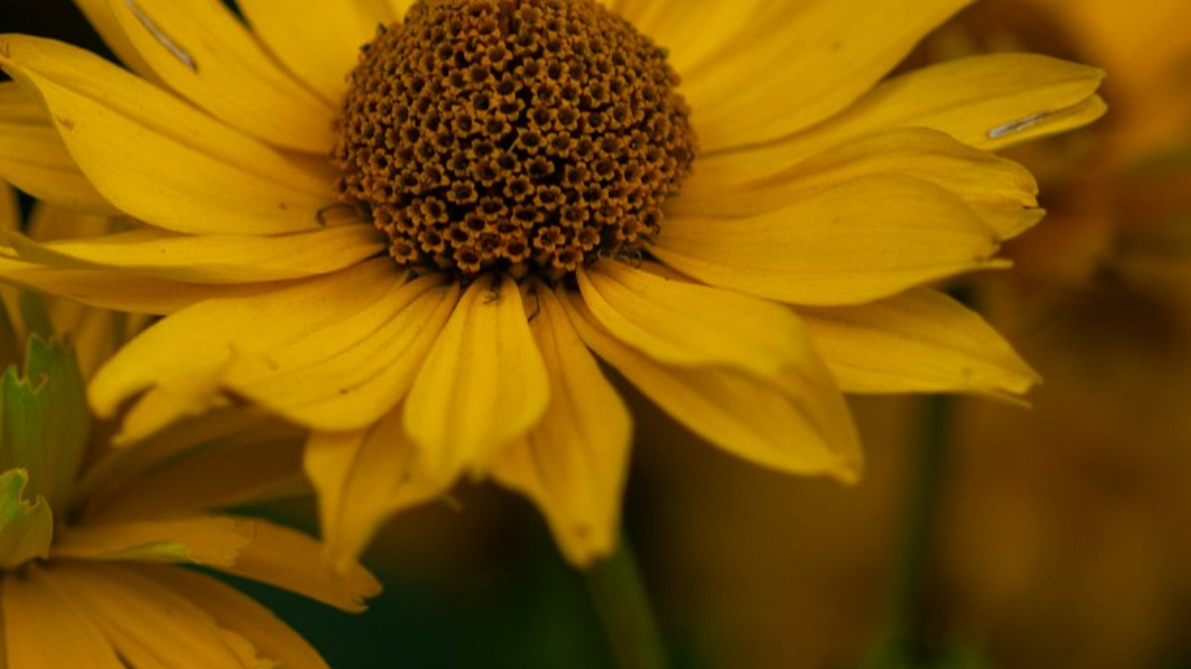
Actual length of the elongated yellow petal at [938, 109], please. 0.022m or so.
